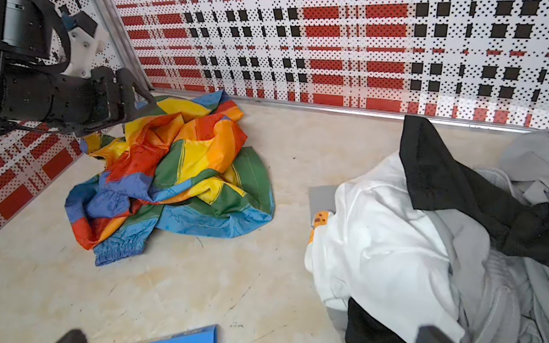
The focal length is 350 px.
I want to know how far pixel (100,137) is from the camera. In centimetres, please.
66 centimetres

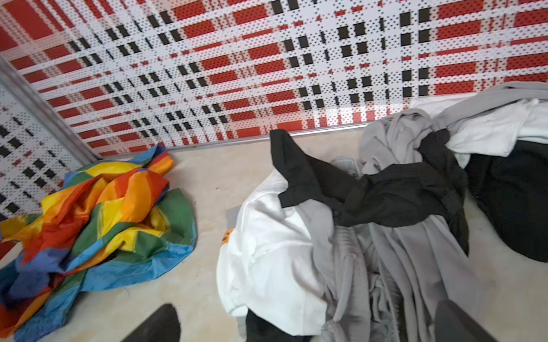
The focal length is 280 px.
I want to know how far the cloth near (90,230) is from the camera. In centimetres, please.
52 centimetres

